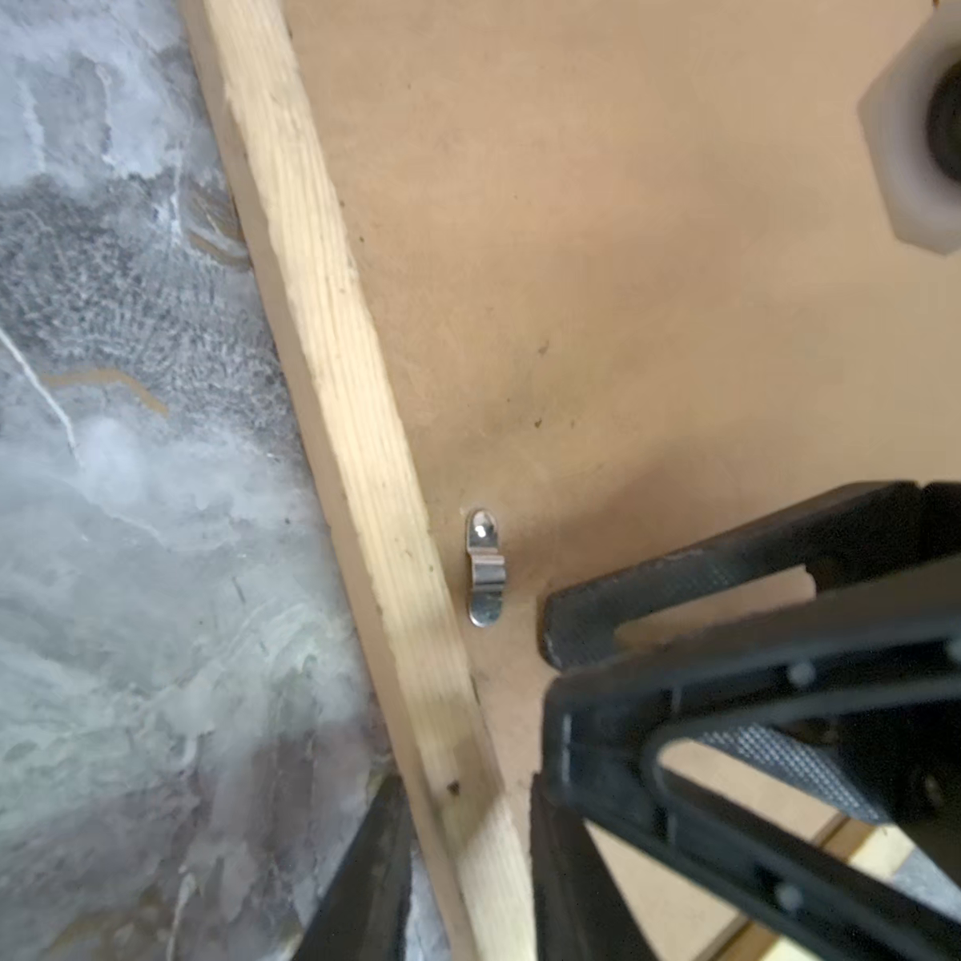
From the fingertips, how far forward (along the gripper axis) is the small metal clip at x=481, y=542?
3.9 centimeters
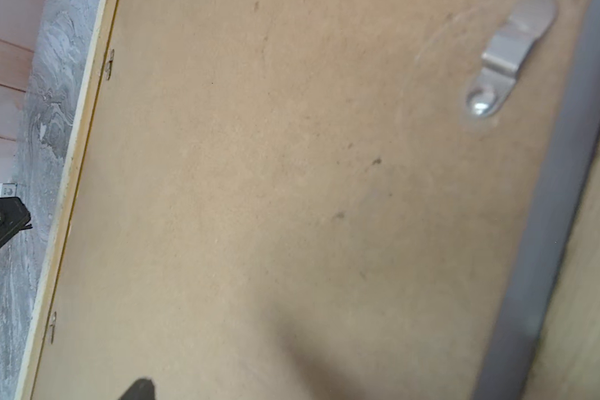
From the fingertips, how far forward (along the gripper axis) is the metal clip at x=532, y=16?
2.2 centimeters
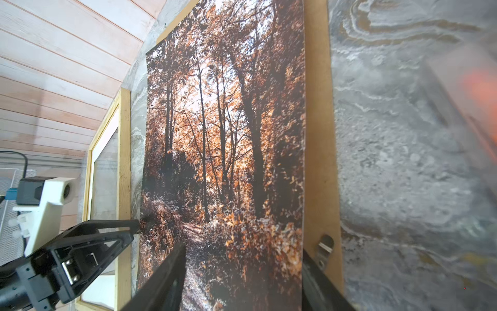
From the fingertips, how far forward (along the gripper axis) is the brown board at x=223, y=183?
7.8 centimeters
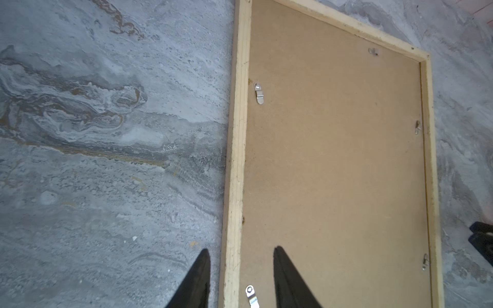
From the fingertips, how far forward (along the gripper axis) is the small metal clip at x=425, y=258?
10.6 centimeters
